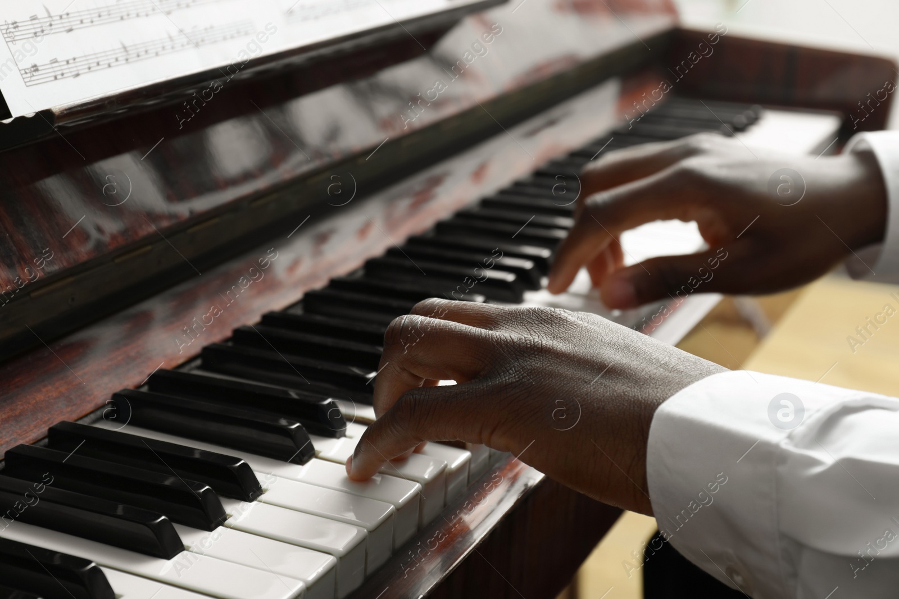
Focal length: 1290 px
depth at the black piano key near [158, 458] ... 541mm.
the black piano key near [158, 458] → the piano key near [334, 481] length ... 74mm.
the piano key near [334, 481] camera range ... 542mm.
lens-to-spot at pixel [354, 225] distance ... 790mm.
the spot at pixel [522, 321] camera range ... 573mm.
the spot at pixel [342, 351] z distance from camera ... 635mm.
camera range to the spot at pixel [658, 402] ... 545mm.
